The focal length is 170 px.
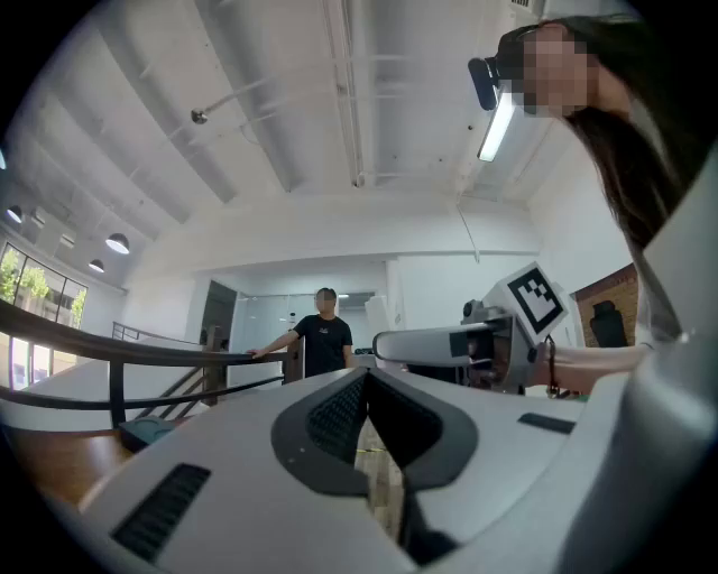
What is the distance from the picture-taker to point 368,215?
233.4 cm

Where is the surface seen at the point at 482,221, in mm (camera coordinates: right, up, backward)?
(1896, 1022, -2235)

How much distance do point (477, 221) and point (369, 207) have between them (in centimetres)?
168.9

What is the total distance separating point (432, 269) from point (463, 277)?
1.428 ft

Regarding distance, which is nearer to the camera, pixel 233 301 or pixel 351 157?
pixel 351 157

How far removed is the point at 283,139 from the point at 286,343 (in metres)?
2.717

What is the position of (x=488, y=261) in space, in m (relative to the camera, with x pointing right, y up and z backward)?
(1.776, 0.344, -2.047)

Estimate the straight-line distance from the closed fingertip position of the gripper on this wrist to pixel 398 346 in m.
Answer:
0.029

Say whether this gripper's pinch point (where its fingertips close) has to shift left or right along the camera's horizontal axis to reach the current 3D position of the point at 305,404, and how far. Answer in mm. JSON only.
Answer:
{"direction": "left", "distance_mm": 32}

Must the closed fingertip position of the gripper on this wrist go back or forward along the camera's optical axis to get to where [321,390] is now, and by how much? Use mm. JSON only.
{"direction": "back", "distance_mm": 38}

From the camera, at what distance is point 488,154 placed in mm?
1341

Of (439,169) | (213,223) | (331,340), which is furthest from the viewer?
(213,223)

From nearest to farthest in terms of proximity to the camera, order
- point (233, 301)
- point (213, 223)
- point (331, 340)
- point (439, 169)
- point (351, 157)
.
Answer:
point (331, 340), point (351, 157), point (439, 169), point (213, 223), point (233, 301)

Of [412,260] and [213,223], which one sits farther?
[213,223]

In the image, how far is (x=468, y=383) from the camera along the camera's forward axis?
0.134 metres

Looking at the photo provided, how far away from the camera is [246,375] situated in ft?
10.382

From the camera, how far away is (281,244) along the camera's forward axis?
2.239 meters

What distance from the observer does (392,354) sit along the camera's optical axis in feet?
0.424

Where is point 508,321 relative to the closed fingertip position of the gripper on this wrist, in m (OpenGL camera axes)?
(0.112, 0.025, -0.001)

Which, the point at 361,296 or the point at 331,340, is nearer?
the point at 331,340

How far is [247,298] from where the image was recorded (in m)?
3.968

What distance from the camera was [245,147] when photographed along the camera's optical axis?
1829 mm

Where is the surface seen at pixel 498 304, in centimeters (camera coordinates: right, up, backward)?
(13.3, -1.8, -13.8)

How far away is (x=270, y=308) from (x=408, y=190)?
3.973 metres

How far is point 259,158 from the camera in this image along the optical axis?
6.781ft

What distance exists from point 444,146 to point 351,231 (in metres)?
1.857

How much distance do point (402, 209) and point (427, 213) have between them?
0.391 meters
